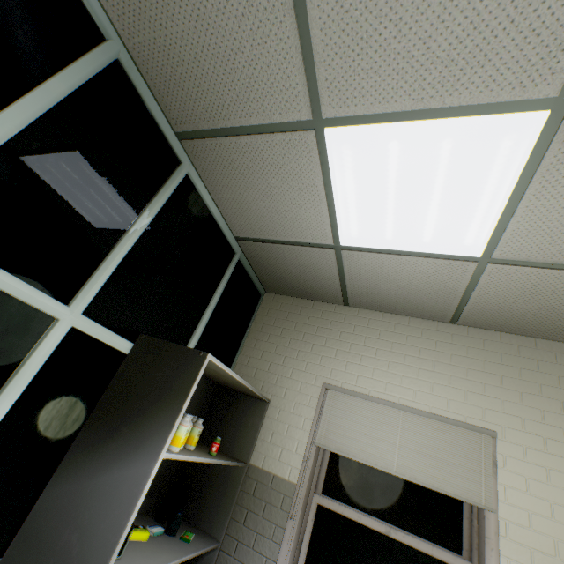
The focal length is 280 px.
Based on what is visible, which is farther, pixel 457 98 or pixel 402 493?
pixel 402 493

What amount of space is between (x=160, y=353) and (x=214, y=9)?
1.73 meters

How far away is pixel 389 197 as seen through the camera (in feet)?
5.68

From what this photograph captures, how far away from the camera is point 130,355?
174 cm

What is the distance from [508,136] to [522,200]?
40 centimetres

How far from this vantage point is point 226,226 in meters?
2.55

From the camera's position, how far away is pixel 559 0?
904 millimetres

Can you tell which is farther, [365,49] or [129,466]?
[129,466]

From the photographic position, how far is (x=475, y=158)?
138cm

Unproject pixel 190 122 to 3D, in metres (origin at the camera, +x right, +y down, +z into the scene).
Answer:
(-0.57, -0.99, 1.75)

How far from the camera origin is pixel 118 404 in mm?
1573

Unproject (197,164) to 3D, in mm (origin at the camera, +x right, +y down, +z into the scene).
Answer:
(-605, -846, 2027)

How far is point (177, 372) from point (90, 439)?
0.55 metres

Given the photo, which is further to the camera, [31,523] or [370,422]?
[370,422]

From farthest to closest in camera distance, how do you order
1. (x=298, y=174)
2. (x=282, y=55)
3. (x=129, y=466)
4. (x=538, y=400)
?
(x=538, y=400) → (x=298, y=174) → (x=129, y=466) → (x=282, y=55)

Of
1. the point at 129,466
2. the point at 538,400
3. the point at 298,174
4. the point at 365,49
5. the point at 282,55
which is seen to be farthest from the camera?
the point at 538,400

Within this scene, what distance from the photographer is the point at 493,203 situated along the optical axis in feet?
5.06

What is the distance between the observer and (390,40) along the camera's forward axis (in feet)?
3.67

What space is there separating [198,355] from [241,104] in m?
1.42

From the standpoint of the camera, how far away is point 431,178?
5.05 ft

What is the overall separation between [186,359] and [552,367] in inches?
112

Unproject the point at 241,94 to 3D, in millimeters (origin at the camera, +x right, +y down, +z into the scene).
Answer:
(-218, -996, 1500)

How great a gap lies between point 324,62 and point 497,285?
188 cm
